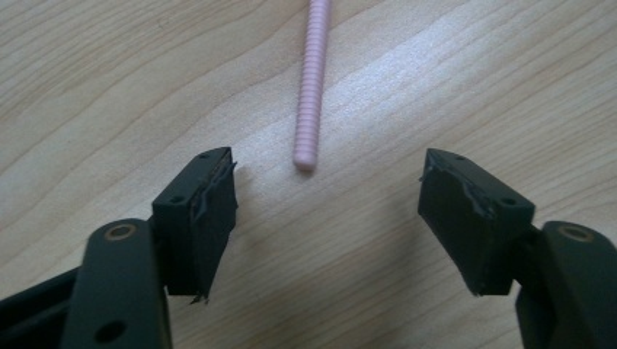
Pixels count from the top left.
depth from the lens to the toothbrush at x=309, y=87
Roughly 0.109 m from the viewpoint.
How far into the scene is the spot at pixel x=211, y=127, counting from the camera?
About 0.116 m from the camera.
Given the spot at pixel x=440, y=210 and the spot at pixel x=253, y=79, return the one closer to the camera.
The nearer one is the spot at pixel x=440, y=210.
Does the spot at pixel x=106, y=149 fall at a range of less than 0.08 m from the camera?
No.
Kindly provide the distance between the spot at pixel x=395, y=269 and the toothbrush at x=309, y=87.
~0.070 m
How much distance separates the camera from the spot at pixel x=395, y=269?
Roughly 0.111 m.
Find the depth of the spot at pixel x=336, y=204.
Roughly 0.113 m.
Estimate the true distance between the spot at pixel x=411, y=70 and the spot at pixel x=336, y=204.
Approximately 0.059 m.
